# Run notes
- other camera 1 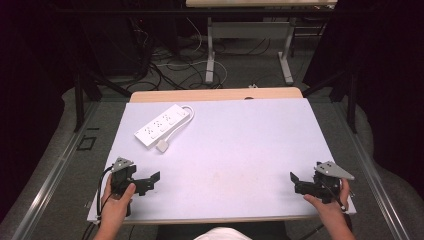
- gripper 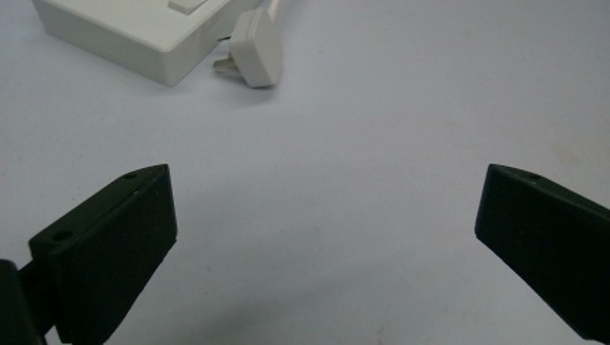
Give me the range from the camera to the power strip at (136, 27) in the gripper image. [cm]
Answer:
17.0 cm
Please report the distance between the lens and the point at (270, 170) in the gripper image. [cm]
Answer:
16.6 cm
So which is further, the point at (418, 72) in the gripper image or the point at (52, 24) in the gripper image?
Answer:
the point at (418, 72) in the gripper image
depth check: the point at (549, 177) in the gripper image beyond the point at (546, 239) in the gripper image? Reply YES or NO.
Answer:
YES
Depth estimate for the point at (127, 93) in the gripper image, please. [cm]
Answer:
17.4 cm
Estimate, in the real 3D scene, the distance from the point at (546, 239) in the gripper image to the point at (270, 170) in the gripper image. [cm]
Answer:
12.0 cm
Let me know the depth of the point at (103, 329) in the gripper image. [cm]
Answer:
6.2 cm
